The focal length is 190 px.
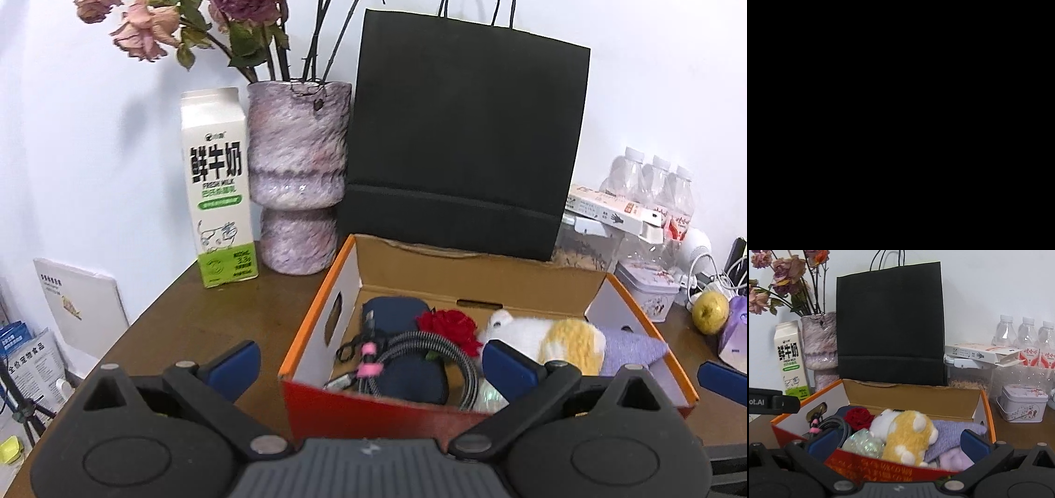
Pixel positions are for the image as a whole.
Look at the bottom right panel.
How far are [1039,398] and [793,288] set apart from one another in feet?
1.950

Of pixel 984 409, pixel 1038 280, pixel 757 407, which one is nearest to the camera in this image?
pixel 757 407

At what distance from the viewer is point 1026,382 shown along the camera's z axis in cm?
39.3

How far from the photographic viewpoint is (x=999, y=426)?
13.22 inches

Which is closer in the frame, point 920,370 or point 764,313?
point 920,370

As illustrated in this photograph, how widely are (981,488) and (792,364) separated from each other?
512 mm

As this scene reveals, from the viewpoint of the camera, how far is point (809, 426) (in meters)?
0.323

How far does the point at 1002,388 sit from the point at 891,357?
0.858 feet

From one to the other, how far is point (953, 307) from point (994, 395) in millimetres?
243

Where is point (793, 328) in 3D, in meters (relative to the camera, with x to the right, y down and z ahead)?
(-0.292, -0.129, 0.442)

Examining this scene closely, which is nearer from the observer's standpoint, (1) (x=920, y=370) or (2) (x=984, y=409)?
(2) (x=984, y=409)

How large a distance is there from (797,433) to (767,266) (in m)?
0.470

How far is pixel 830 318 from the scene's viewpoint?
432 mm

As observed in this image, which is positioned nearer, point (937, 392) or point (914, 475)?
point (914, 475)

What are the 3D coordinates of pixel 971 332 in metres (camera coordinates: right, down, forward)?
(0.177, -0.106, 0.451)

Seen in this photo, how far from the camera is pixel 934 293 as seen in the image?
0.335 meters

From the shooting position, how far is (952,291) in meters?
0.433

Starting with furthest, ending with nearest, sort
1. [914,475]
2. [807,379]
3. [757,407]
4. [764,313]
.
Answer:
[764,313]
[807,379]
[914,475]
[757,407]

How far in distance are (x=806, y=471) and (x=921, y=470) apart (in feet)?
0.440

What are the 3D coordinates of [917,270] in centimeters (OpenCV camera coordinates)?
(3.2, -20.6, 33.4)

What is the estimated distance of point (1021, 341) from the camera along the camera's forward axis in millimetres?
396

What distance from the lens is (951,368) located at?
393 mm

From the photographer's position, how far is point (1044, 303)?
364mm
